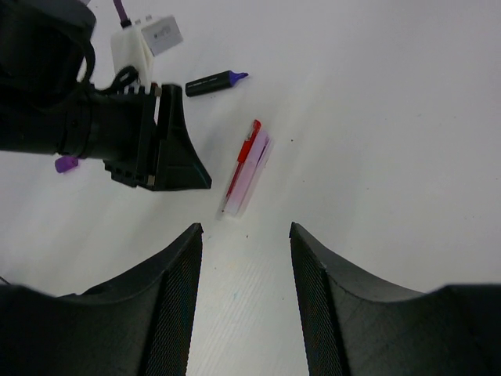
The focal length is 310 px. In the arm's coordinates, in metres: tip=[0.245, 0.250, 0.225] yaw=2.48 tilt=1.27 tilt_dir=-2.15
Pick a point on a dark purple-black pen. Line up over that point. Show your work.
Dark purple-black pen: at (213, 82)
Going straight down, the gripper lands at: (296, 279)
Gap right in the picture ≈ -0.100 m
Gap up in the picture ≈ 0.282 m
Picture right, in the arm's axes = (cos(yaw), sin(yaw)) = (cos(2.48), sin(2.48)) = (-0.789, 0.614)
Picture up, in the arm's axes = (-sin(yaw), cos(yaw)) = (-0.614, -0.789)
Move = gap right × picture right + gap up × picture up = -0.100 × (-0.789, 0.614) + 0.282 × (-0.614, -0.789) = (-0.094, -0.284) m
New position = tip + move = (0.245, 0.250) + (-0.094, -0.284) = (0.151, -0.034) m
Distance to move = √((-0.094)² + (-0.284)²) = 0.299 m
Lined up to begin with (within 0.02 m)? 0.299 ≥ 0.02, so no
